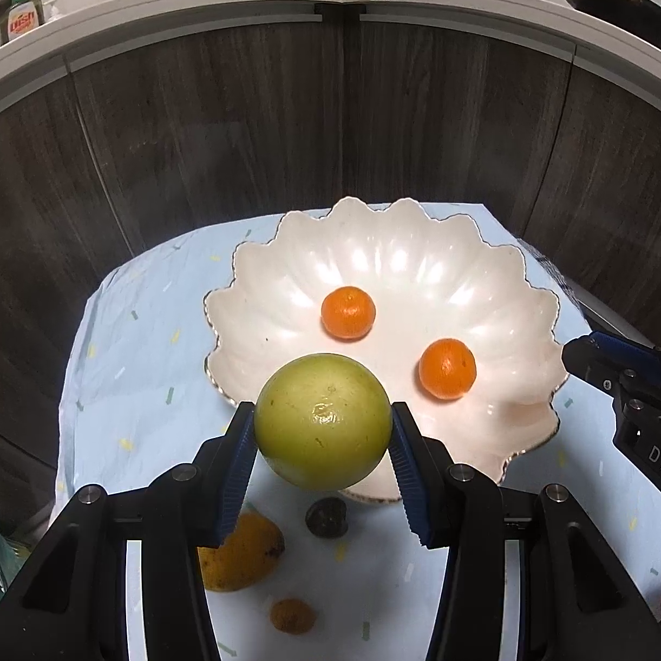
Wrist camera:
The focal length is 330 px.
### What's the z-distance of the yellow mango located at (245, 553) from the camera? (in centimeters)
15.8 centimeters

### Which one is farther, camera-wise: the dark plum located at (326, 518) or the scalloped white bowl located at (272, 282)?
the scalloped white bowl

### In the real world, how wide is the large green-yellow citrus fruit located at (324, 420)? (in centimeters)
4.2 centimeters

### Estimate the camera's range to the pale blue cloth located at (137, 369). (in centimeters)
27.1 centimeters

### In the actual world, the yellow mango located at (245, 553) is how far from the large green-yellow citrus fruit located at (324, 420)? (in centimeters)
13.5 centimeters

